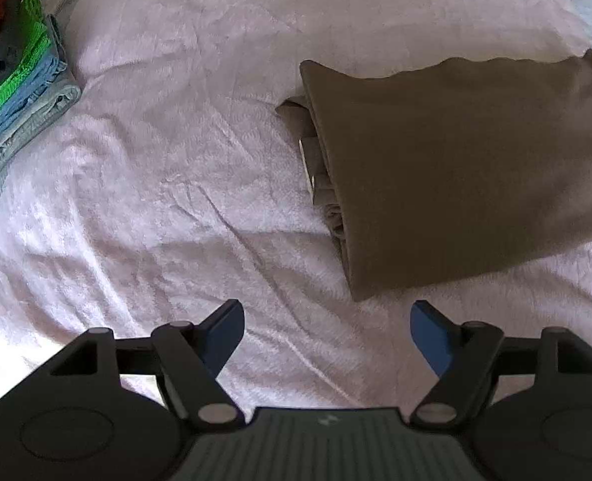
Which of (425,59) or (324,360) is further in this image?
(425,59)

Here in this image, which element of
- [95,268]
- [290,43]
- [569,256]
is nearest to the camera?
[569,256]

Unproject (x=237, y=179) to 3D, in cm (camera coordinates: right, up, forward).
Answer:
(-5.7, 5.8, 35.2)

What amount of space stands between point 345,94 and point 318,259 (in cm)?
15.8

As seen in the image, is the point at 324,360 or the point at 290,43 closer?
the point at 324,360

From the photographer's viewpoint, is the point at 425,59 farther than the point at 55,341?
Yes

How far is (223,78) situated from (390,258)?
276 millimetres

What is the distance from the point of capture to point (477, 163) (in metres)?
0.301

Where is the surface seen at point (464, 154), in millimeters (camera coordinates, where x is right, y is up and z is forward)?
(150, 76, 304)

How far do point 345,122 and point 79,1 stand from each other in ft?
1.831

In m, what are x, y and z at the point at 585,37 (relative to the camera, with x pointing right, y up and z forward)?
(0.411, 0.289, 0.355)

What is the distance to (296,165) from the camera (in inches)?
13.66

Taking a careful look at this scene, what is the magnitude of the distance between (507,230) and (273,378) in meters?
0.239

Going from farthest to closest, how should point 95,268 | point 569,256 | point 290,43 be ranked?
1. point 290,43
2. point 95,268
3. point 569,256

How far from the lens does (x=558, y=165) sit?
292 mm

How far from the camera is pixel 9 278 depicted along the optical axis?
0.348 meters

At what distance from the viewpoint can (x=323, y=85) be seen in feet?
1.110

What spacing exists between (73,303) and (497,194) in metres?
0.429

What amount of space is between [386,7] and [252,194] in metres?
0.300

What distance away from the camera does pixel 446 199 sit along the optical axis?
30.0 cm

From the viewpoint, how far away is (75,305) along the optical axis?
0.341m

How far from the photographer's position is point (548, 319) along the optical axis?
27.9 cm

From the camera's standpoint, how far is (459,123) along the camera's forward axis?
1.022 feet
